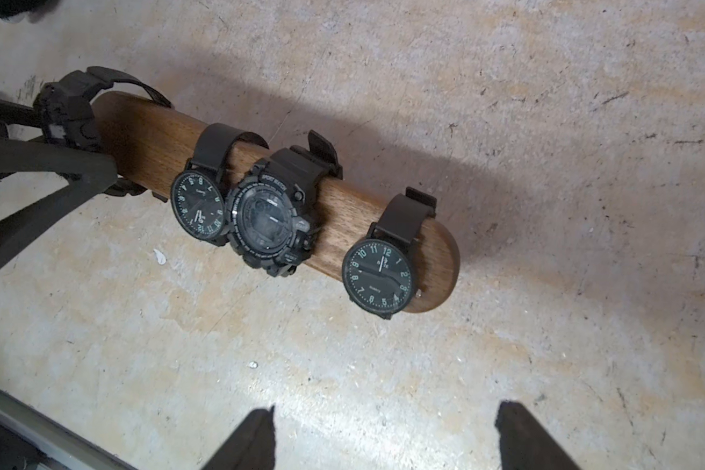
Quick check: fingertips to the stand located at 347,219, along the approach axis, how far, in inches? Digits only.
4.6
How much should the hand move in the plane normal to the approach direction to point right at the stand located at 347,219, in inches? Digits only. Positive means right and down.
(-0.8, -0.2)
